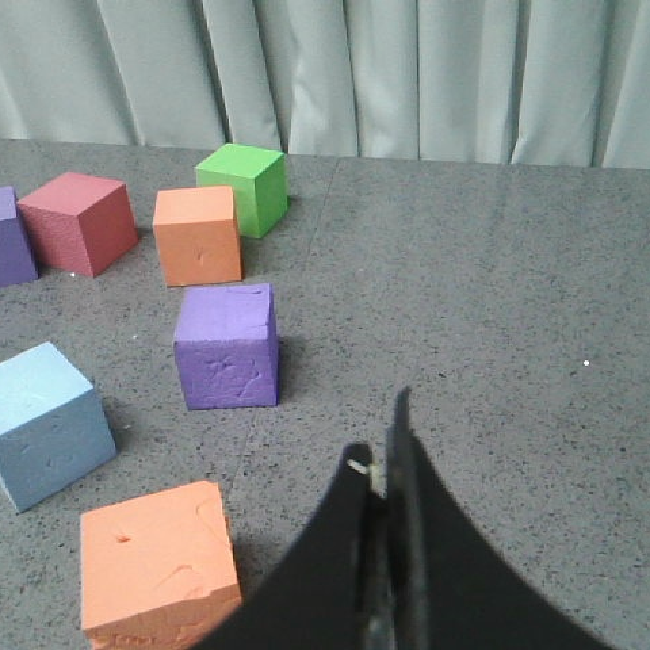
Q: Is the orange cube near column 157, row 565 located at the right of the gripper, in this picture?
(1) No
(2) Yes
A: (1) No
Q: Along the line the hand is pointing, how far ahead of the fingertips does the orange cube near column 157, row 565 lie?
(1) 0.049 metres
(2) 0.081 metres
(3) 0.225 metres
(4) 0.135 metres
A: (4) 0.135 metres
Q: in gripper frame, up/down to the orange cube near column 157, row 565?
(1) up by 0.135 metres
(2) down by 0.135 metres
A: (2) down by 0.135 metres
